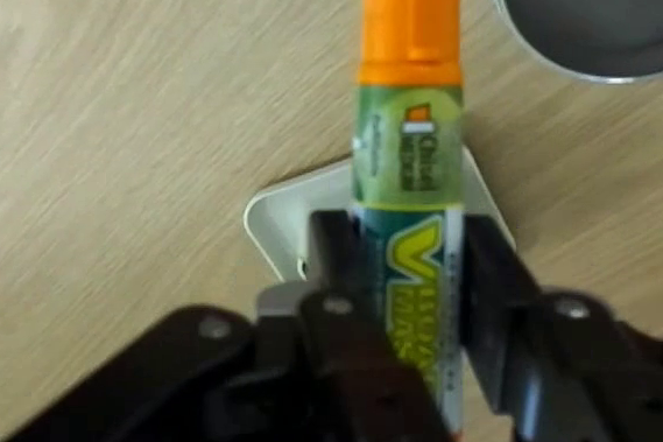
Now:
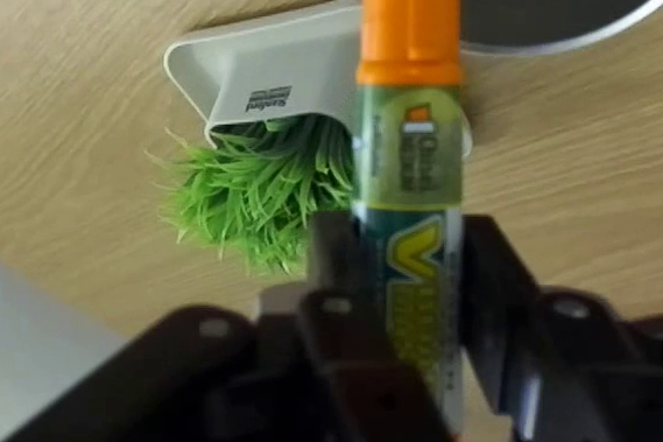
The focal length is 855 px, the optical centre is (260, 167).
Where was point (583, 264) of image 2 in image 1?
hidden
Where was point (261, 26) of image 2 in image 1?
[337, 169]
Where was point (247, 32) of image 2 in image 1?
[317, 178]
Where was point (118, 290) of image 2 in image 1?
out of view
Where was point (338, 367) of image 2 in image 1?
on the gripper
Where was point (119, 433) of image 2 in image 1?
on the gripper
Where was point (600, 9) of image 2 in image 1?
out of view
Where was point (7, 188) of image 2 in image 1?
[39, 395]
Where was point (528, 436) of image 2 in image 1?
on the gripper
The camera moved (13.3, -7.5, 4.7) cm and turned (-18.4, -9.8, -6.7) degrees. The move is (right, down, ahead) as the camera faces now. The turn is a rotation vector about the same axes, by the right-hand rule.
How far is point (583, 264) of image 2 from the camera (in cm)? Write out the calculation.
Same point in image 1: hidden, so can't triangulate
Estimated depth ≈ 49.8 cm
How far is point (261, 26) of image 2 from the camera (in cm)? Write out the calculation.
Same point in image 1: (337, 169)
Lens distortion: small
Corrected for the turn = (337, 169) rotated by (18.4, 9.8, 6.7) degrees = (514, -101)
Shift in x = 514 − 261 = 253 px
Pixels from centre = 514 − 260 = 254 px
Depth = (focal length × move right − pixels from centre × move ahead) / shift = (855 × 13.3 − 254 × 4.7) / 253 = (11371.5 − 1193.8) / 253 = 10177.7 / 253 = 40.2 cm
